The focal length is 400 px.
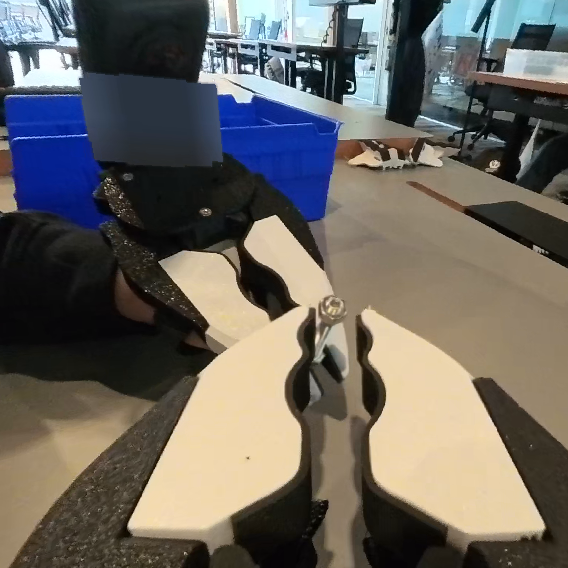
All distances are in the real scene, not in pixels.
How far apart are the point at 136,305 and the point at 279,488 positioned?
201 millimetres

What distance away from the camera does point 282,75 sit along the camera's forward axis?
16.947 ft

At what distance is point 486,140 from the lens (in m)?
4.389

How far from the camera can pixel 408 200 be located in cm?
55.6

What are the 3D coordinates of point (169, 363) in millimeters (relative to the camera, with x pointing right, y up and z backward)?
(-72, -54, -264)

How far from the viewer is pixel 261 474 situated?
0.068 metres

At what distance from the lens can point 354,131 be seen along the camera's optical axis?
0.804m

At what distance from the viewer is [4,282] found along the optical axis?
0.264m

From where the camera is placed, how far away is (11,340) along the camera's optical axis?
28.4 cm

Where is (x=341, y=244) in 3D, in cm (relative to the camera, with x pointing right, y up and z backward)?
(6.4, 3.8, -42.7)

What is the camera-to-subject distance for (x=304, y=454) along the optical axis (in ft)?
0.232

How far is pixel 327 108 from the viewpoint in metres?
1.087

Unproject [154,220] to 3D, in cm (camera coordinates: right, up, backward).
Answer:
(-5.8, 2.7, -20.3)
